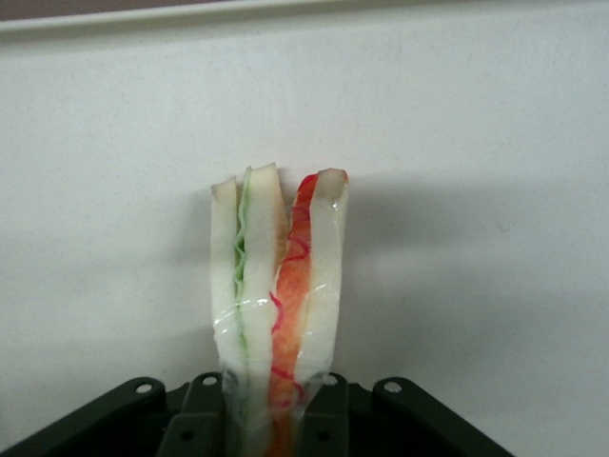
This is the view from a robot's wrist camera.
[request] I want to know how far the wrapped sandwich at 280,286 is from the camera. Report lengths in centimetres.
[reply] 11.9 centimetres.
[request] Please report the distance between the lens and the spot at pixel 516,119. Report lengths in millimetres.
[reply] 168 millimetres.
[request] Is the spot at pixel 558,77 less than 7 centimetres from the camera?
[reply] Nope.
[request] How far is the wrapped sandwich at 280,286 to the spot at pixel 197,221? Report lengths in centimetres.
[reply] 7.0 centimetres.
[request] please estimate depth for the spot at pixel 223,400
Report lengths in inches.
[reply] 4.3 inches.
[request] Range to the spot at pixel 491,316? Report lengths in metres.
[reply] 0.188 metres.
